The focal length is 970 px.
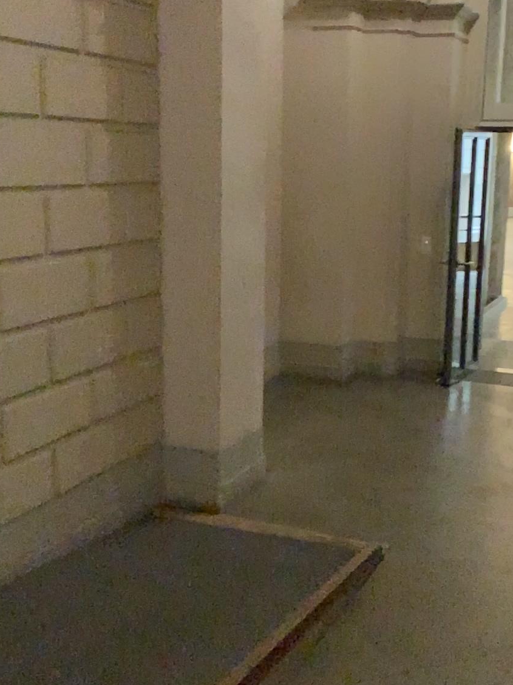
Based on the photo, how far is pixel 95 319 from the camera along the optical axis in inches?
180

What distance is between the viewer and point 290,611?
379 centimetres

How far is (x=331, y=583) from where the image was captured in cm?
409

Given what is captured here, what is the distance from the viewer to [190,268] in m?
4.96

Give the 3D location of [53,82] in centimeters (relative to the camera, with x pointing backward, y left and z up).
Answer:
(-410, 84, 108)

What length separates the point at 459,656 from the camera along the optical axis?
371 centimetres

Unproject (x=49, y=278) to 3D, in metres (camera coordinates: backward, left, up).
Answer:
(-4.19, 0.88, 0.27)

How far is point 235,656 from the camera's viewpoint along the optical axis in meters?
3.38

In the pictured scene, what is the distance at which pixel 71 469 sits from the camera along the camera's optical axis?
4.50 m

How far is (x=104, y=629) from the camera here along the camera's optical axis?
11.9ft

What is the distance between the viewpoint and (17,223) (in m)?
3.95
